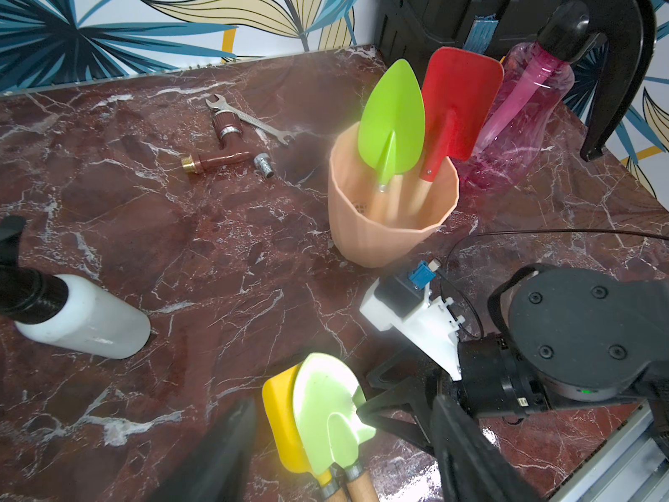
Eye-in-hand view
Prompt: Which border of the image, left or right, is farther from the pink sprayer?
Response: Left

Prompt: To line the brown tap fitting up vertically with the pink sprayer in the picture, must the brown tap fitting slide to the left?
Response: No

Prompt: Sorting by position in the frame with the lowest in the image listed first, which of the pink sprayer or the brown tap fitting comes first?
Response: The brown tap fitting

